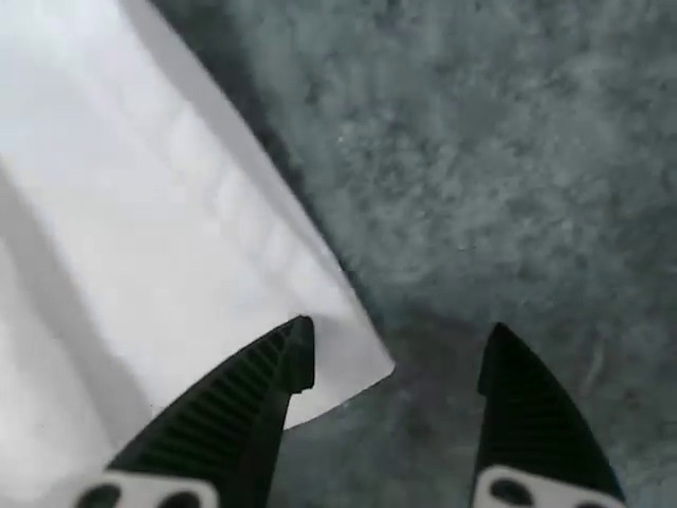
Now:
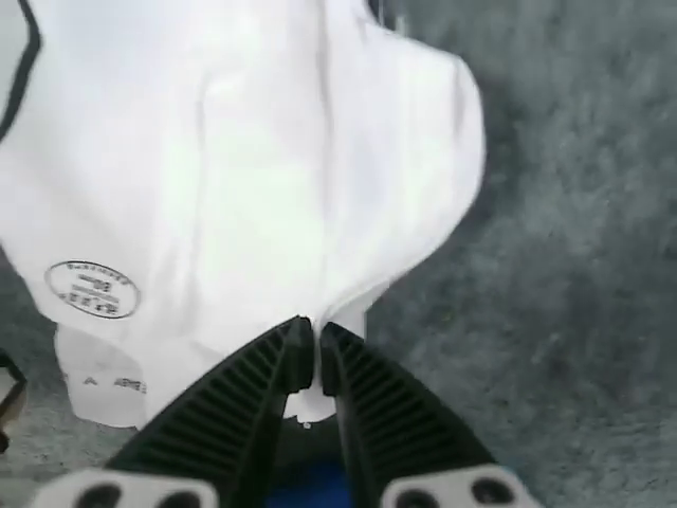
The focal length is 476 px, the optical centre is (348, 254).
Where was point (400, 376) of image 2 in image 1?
on the gripper
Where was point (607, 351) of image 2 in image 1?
[477, 411]
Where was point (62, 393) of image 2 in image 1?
out of view
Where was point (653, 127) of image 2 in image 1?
[451, 112]
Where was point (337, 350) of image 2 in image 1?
on the gripper
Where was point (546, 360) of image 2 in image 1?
[403, 429]
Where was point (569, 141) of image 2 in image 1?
[343, 145]
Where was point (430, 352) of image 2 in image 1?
hidden
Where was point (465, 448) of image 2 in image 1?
on the gripper
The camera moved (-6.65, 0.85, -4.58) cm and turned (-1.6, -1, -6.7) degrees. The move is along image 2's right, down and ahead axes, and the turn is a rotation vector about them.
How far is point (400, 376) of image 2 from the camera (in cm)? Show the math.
Same point in image 1: it moves with the camera, so can't triangulate
Depth by eye ≈ 10.8 cm
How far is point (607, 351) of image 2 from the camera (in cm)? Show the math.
Same point in image 1: (477, 411)
Lens distortion: small
Corrected for the turn = (477, 411) rotated by (1.6, 1, 6.7) degrees = (466, 411)
Shift in x = 466 - 607 = -141 px
Pixels from centre = 466 - 348 = 118 px
Depth = (focal length · move right - pixels from centre · move ahead) / shift = (476 · (-6.65) - 118 · (-4.58)) / (-141) = (-3165.4 - (-540.44)) / (-141) = -2624.96 / (-141) = 18.6 cm
